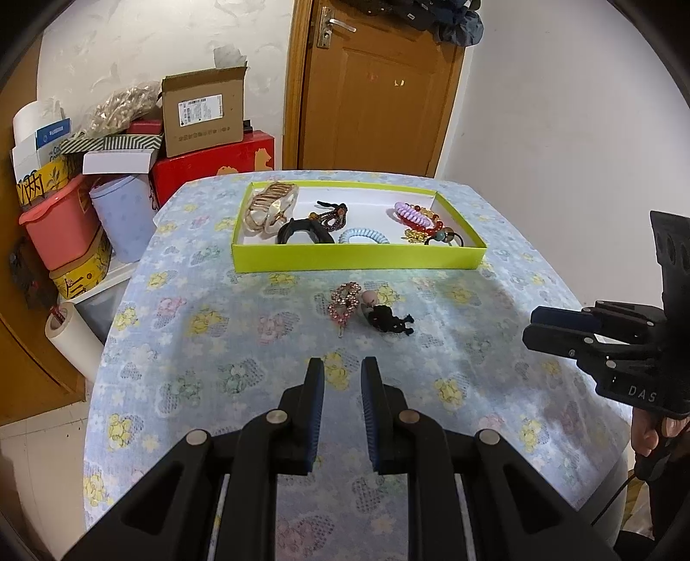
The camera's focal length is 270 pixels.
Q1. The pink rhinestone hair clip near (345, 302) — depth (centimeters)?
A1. It's 22.6 cm away.

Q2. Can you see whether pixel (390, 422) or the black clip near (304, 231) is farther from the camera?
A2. Farther: the black clip near (304, 231)

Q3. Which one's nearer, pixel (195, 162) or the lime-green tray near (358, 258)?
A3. It's the lime-green tray near (358, 258).

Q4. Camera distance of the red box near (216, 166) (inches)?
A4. Roughly 26.3 in.

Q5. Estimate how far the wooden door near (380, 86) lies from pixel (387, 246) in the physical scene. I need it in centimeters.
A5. I get 102.2 cm.

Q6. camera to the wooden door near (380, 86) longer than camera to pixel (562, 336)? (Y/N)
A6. Y

